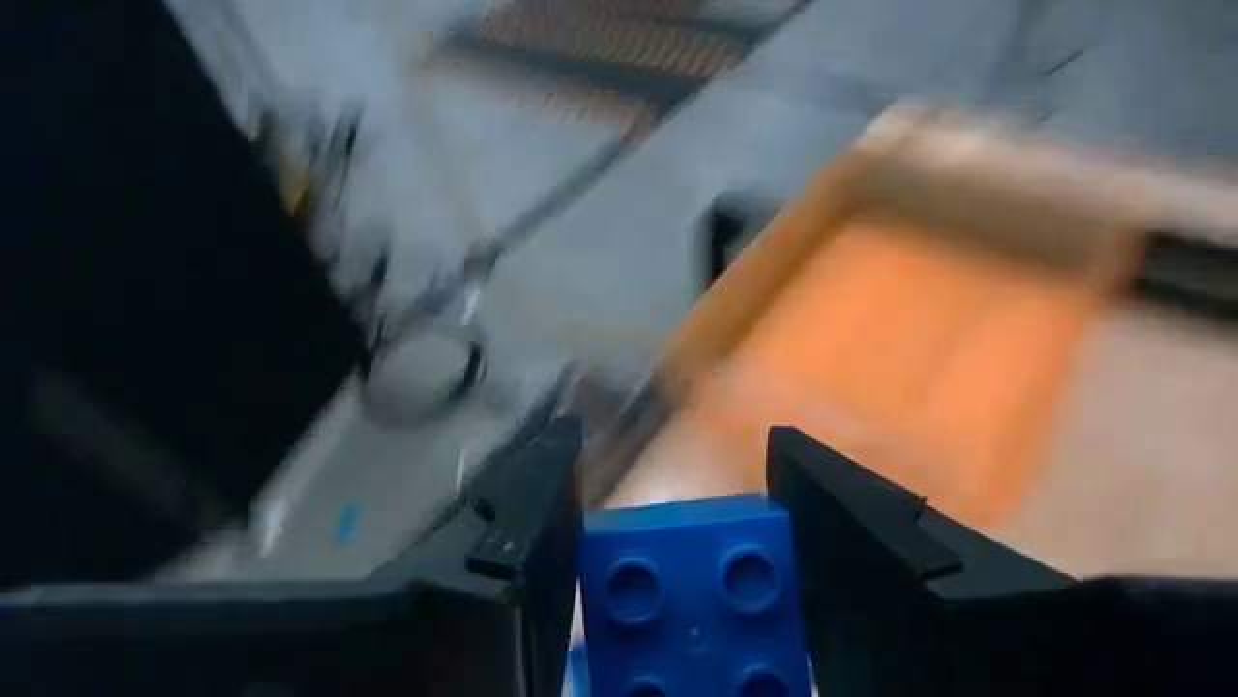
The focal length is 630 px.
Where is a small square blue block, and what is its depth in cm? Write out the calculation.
Location: (689, 589)
Edge pixels: (585, 614), (797, 593)
Size in pixels = √((797 − 585)² + (614 − 593)²) = 213 px
Physical size ≈ 3.0 cm
Distance = focal length × physical size ÷ size in pixels = 630 × 3.0 ÷ 213 = 8.9 cm
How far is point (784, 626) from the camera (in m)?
0.09
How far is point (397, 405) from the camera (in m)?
1.41
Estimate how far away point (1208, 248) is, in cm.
41.3
